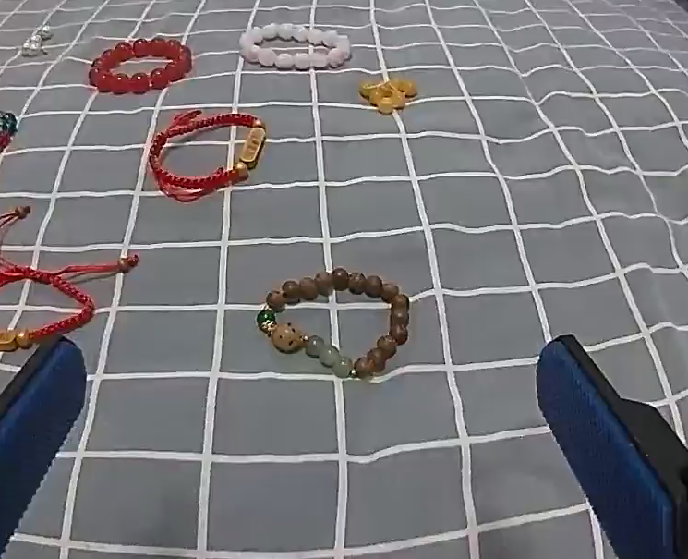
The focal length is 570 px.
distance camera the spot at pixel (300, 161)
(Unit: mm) 304 mm
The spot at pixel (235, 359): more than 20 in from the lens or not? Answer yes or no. no
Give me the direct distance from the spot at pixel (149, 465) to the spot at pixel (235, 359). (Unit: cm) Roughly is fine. 6 cm
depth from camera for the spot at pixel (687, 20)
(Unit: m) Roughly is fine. 0.46 m
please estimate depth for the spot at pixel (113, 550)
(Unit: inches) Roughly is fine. 7 in
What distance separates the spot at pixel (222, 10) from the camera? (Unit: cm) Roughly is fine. 43 cm
